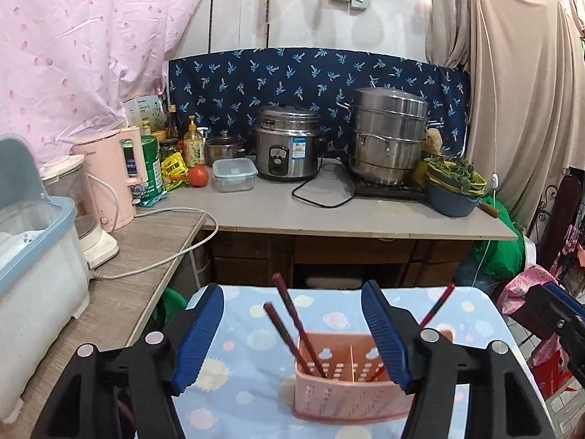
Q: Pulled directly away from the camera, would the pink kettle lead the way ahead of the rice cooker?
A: no
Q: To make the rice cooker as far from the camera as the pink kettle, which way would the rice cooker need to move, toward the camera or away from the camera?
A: toward the camera
